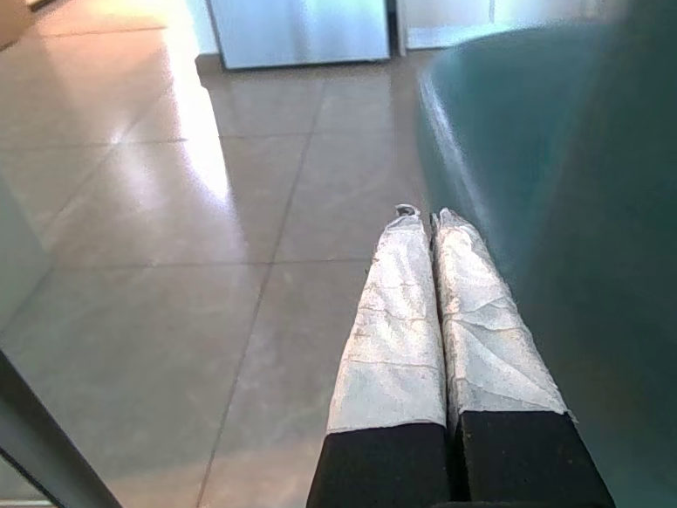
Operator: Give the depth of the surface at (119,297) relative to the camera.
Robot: Approximately 120 centimetres
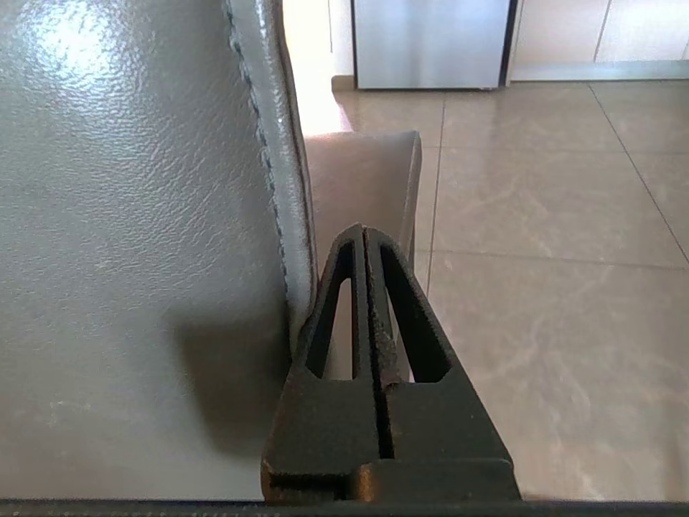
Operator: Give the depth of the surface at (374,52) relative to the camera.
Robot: Approximately 200 centimetres
